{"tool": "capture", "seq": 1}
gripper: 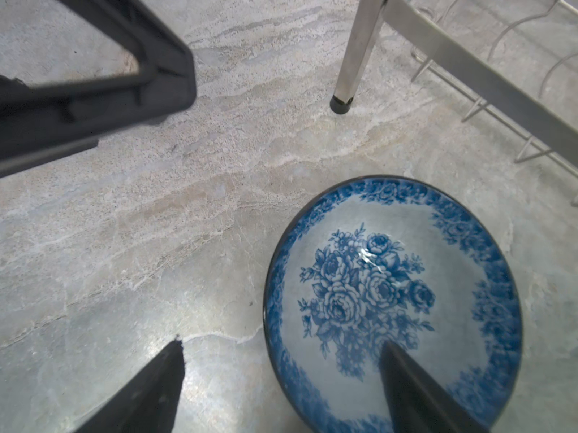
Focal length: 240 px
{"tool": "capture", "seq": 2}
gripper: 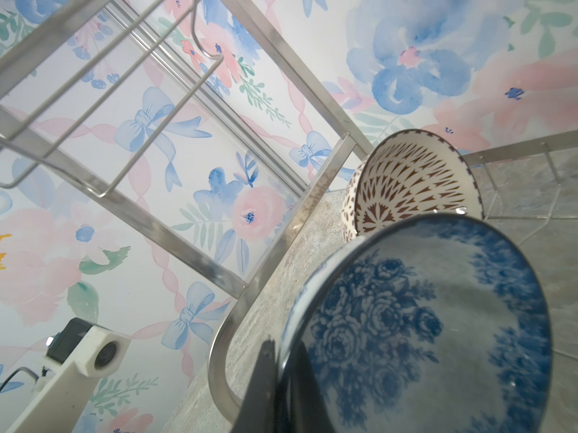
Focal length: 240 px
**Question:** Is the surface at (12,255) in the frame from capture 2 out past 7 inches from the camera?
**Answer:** yes

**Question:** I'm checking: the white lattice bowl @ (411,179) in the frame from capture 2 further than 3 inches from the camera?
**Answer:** yes

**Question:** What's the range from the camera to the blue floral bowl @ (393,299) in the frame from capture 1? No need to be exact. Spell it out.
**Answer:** six inches

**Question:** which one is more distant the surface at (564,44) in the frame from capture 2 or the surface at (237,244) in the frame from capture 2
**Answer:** the surface at (237,244) in the frame from capture 2

